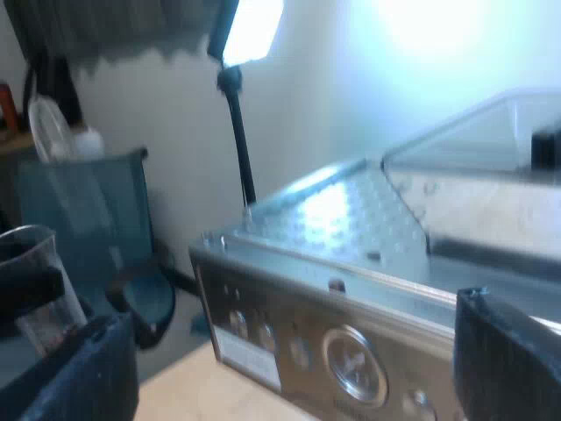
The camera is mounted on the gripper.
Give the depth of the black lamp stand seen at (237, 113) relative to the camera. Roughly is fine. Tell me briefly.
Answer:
The z-distance from the camera to the black lamp stand seen at (237, 113) is 1.2m.
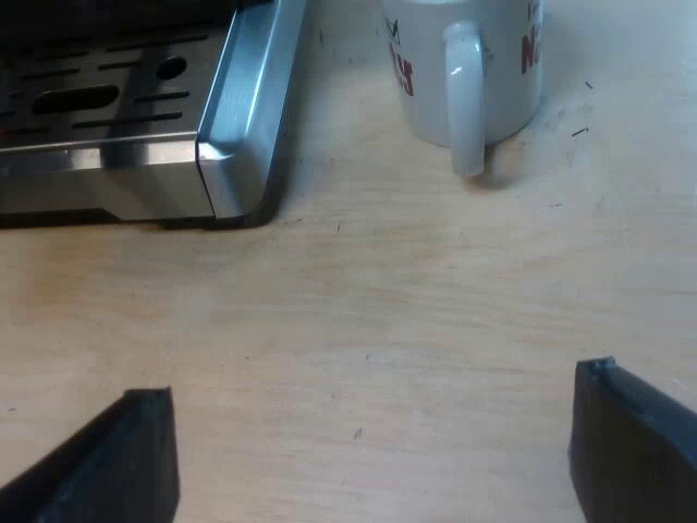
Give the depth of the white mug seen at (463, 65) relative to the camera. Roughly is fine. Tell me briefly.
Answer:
The z-distance from the camera to the white mug seen at (463, 65) is 0.3m.
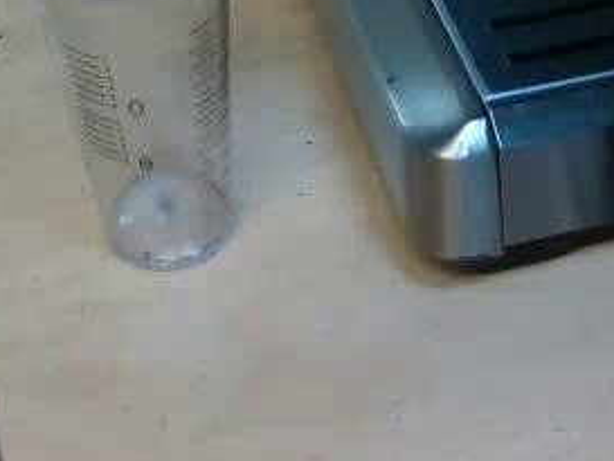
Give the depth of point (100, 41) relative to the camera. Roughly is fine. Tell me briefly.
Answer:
The z-distance from the camera to point (100, 41) is 0.3m.
